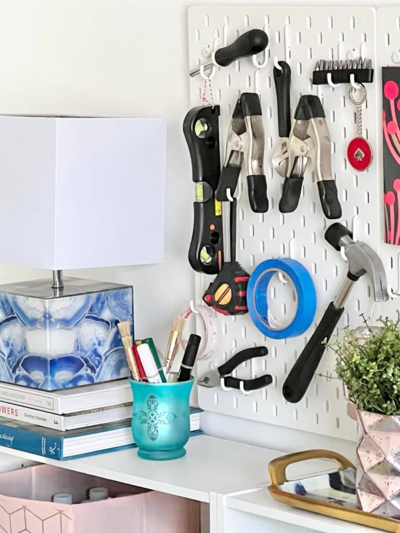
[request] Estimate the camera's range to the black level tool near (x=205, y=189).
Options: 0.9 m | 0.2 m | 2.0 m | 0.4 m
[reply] 2.0 m
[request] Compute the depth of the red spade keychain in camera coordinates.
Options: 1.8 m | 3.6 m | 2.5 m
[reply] 1.8 m
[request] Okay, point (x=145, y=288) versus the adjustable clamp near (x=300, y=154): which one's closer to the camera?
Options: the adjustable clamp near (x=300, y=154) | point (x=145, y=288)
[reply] the adjustable clamp near (x=300, y=154)
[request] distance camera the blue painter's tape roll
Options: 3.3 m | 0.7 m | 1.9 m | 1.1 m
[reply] 1.9 m
